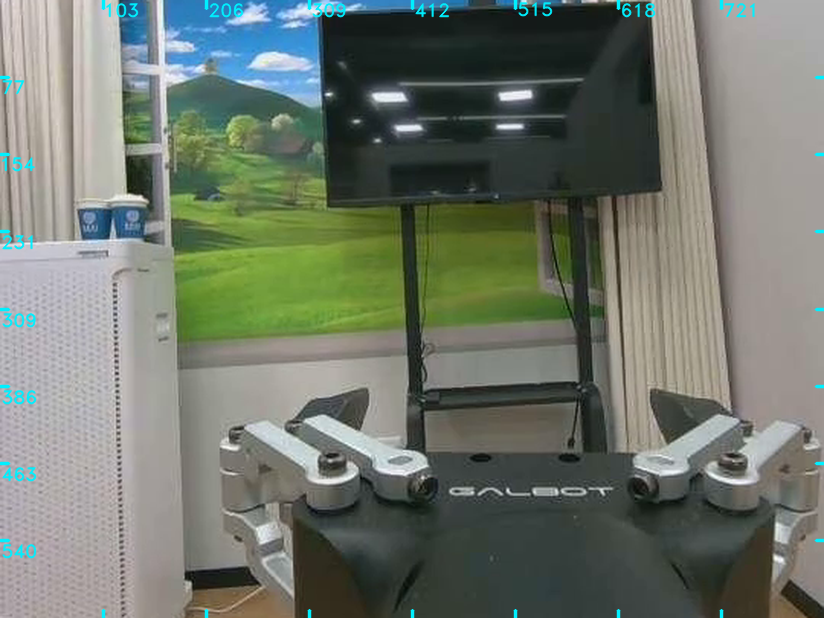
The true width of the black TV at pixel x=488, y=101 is 0.56 m.
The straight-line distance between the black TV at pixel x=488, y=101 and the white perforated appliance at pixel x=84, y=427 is 1.31 m.
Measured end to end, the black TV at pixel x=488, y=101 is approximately 0.95 m.
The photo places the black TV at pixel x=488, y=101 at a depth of 1.71 m.
